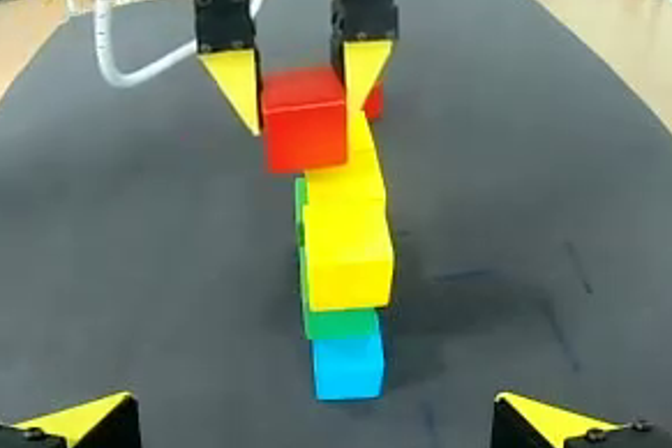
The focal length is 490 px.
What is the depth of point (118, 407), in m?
0.095
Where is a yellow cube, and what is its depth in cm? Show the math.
Position in the image: (347, 236)
Edges: (346, 204), (352, 308)
Apparent span = √((352 - 346)² + (308 - 204)²) = 104 px
Real span ≈ 3.9 cm
Depth = focal length × real span / apparent span = 490 × 3.9 / 104 = 18.4 cm
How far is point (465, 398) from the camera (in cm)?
21.7
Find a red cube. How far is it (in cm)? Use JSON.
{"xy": [305, 125], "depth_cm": 18.0}
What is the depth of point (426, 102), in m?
0.392
